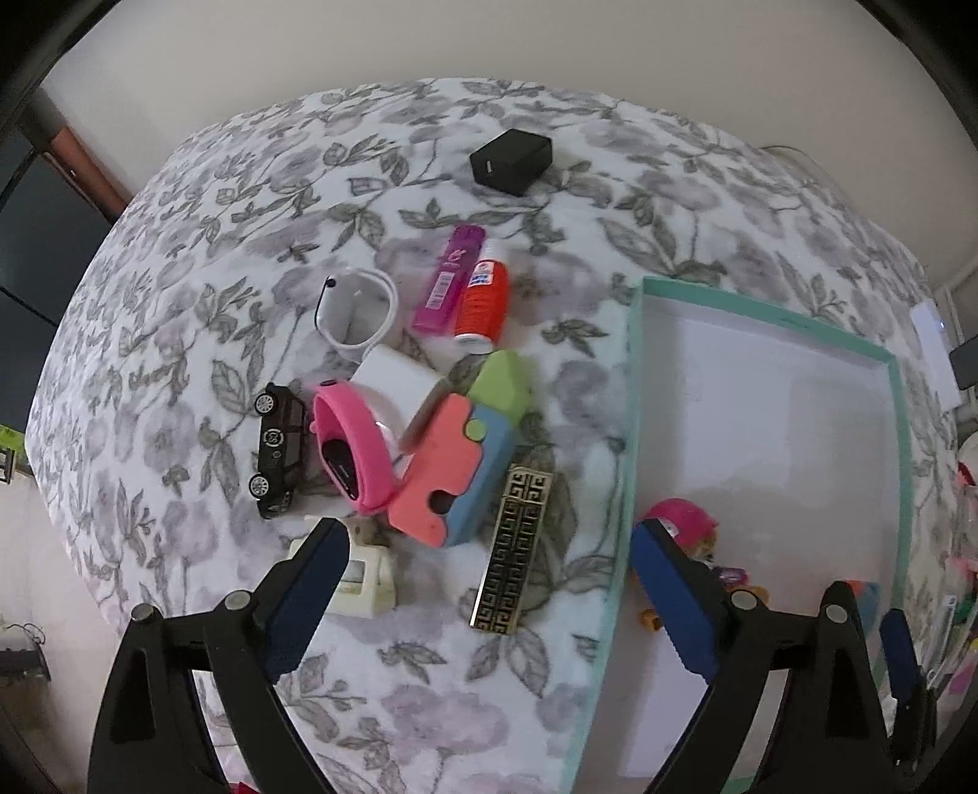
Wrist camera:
Q1. Would a leftward swipe starting at the black toy car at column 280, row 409, as seen by the camera, head toward the purple tube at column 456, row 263?
[A] no
[B] yes
A1. A

Q2. If pixel rows were numbered from the bottom of the photo upward, which of the black toy car or the black cube at column 514, row 158 would sit on a lower-numbered row?
[A] the black toy car
[B] the black cube
A2. A

Q3. If you pan a magnifier downward starting at the photo's top edge, which of the purple tube or the black toy car does it pass over first?
[A] the black toy car
[B] the purple tube
A3. B

Q4. Which way in the image would the black toy car need to slide to cover the green block at column 500, row 387, right or left?
[A] right
[B] left
A4. A

